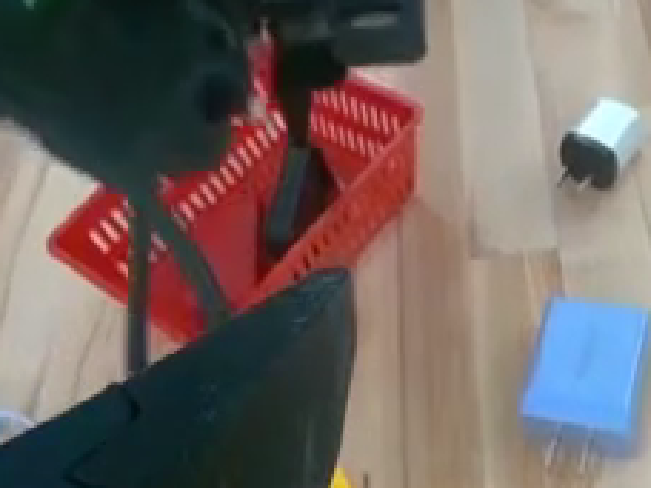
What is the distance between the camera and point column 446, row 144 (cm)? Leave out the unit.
49.5
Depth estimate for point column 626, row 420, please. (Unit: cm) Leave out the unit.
35.1
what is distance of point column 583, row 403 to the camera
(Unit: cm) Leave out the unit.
36.0
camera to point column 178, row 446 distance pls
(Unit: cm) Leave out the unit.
6.9
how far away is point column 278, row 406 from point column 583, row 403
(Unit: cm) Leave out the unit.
29.9
